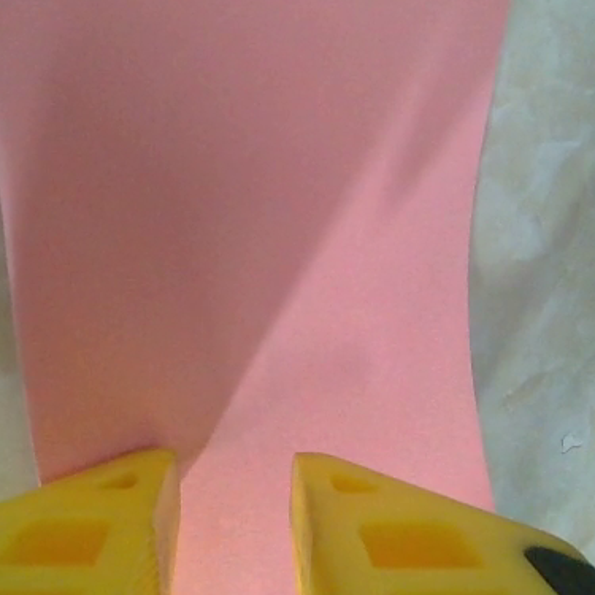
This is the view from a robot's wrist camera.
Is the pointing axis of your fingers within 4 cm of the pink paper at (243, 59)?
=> no
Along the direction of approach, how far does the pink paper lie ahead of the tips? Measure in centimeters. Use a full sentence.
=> The along-axis distance from the fingertips to the pink paper works out to 2.2 cm.
